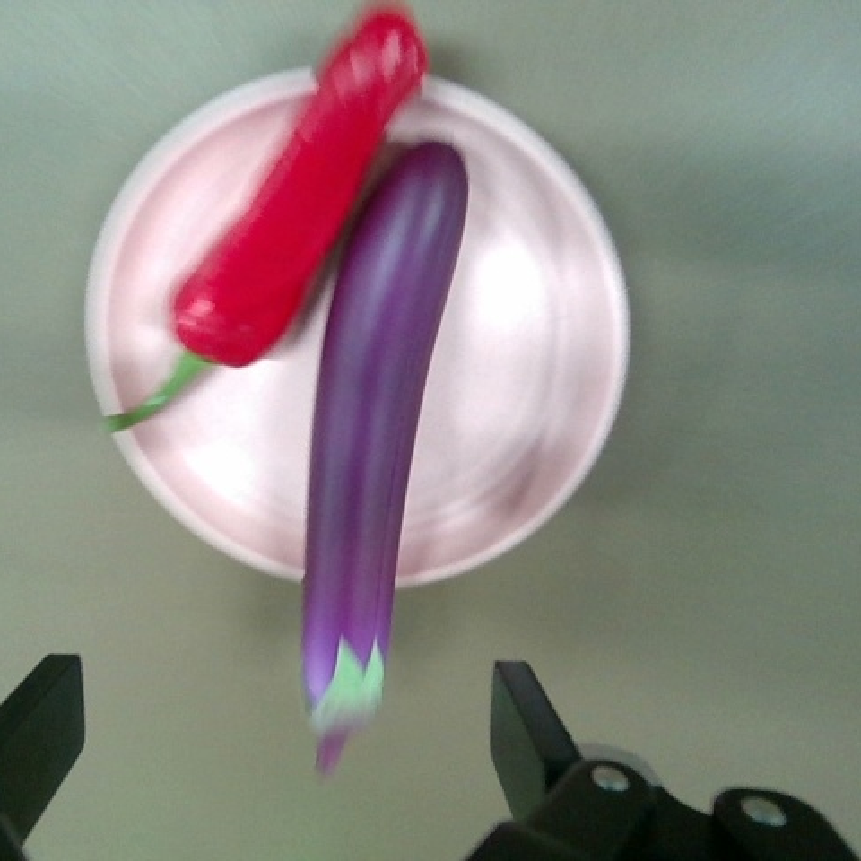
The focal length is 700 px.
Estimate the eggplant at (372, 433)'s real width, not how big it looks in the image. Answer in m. Roughly 0.037 m.
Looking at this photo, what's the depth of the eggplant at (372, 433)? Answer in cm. Roughly 24.2 cm.
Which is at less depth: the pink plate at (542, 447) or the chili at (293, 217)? The chili.
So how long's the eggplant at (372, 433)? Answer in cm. Roughly 22.1 cm.
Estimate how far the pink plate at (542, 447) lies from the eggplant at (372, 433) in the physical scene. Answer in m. Roughly 0.079 m.
